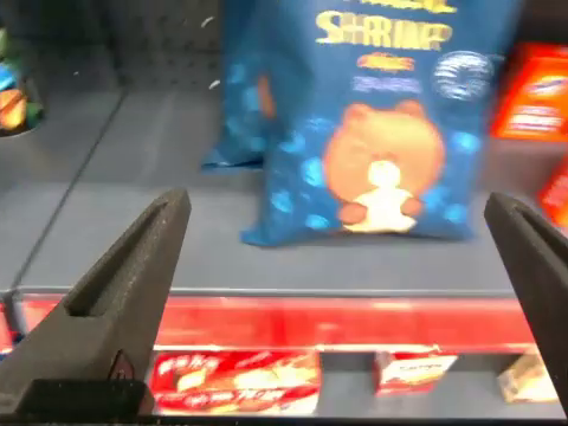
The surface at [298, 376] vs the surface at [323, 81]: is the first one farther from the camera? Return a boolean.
true
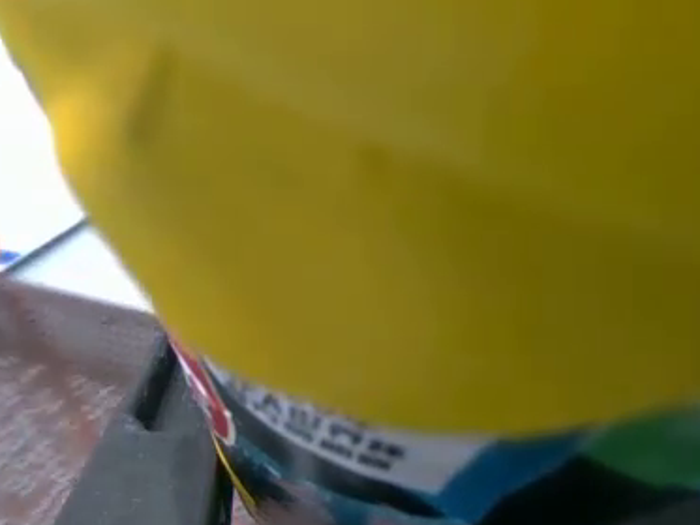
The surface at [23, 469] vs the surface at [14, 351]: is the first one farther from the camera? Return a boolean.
false
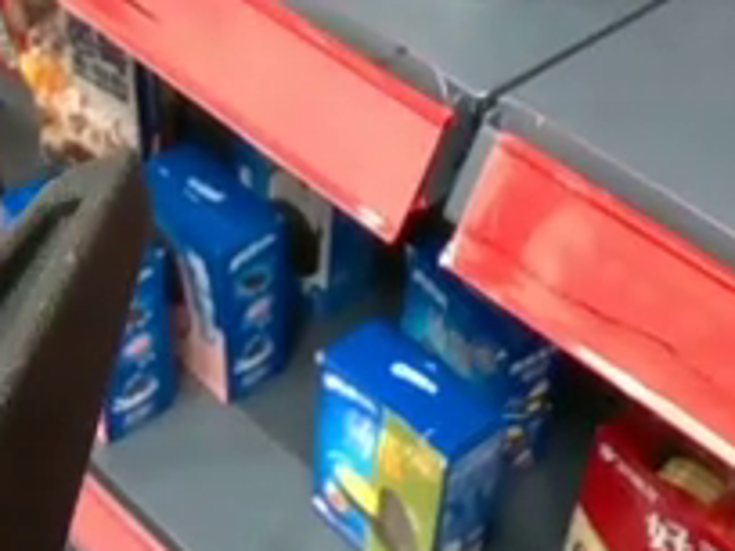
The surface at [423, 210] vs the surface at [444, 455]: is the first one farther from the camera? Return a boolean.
false
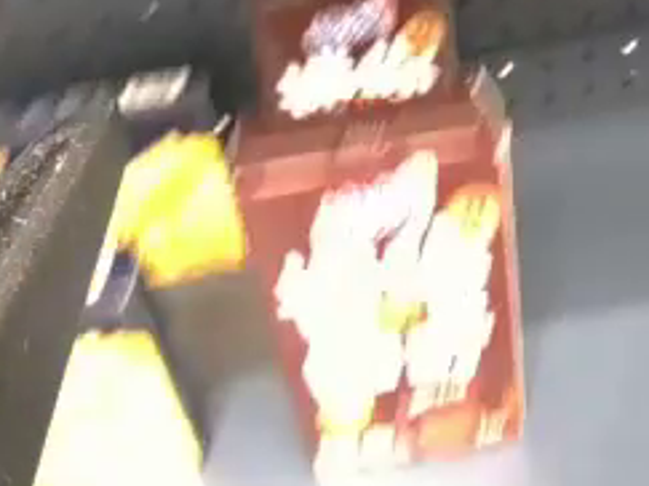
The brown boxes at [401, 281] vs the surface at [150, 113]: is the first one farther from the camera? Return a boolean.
false
